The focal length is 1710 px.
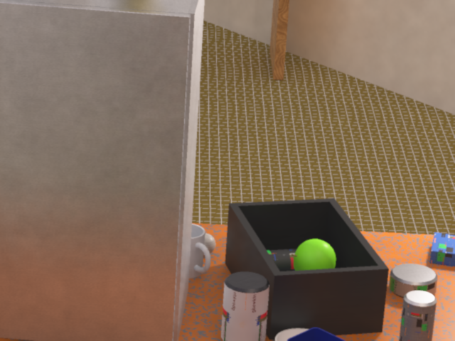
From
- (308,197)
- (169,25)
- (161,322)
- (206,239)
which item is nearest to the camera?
(169,25)

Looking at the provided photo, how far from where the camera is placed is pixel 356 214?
5.02 metres

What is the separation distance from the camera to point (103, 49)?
2615 millimetres

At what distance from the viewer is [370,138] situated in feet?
18.39

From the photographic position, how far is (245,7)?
651.1cm

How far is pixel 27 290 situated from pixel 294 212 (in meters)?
0.57

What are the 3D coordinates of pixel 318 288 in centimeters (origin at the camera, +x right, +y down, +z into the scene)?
(15.1, 19.7, 285.4)

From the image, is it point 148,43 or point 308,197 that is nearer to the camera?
point 148,43

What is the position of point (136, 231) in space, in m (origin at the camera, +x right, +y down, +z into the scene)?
(-0.145, 0.097, 2.726)

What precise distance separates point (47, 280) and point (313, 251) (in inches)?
18.12

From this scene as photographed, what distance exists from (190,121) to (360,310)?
0.46m

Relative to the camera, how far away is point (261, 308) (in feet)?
9.23

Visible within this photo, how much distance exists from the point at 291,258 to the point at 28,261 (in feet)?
1.71

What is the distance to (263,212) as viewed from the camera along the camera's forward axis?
10.167 ft

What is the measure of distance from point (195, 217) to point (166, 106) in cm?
230.1

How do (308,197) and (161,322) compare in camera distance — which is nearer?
(161,322)

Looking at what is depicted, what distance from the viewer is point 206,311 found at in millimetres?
2952

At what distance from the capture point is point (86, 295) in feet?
9.10

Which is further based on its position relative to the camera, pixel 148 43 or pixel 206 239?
pixel 206 239

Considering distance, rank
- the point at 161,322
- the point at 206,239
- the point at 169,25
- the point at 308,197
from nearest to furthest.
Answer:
the point at 169,25
the point at 161,322
the point at 206,239
the point at 308,197

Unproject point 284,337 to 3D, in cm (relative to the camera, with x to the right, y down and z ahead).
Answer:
(9.4, 27.9, 285.1)

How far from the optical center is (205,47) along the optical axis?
251.35 inches

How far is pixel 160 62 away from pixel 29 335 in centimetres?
52.6
